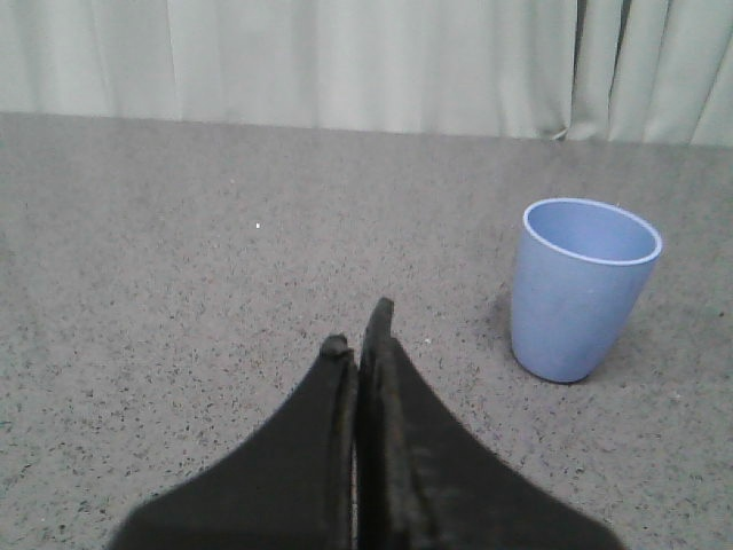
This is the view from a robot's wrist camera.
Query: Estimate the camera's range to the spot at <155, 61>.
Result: 0.724 meters
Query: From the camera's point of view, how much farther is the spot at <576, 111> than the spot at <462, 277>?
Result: 0.293 meters
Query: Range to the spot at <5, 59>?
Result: 0.723 meters
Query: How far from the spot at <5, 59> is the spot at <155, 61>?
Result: 0.192 meters
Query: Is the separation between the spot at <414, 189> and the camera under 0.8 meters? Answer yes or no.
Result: yes
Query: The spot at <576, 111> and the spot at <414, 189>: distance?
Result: 0.301 meters
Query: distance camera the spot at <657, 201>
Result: 0.625 meters
